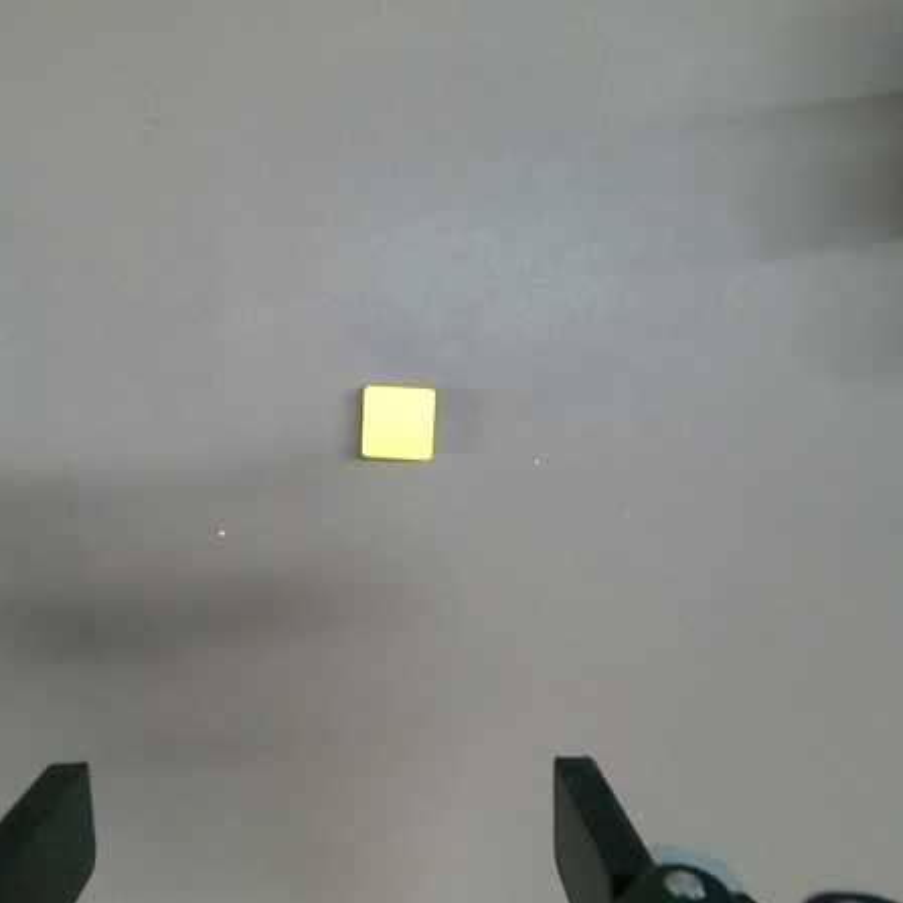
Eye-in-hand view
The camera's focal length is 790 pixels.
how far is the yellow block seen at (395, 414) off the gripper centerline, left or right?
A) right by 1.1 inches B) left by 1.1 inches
A) right by 1.1 inches
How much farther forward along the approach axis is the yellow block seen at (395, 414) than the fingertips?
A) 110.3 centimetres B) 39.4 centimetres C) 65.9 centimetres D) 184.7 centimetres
B) 39.4 centimetres
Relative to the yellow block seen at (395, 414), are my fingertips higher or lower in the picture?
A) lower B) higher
A) lower
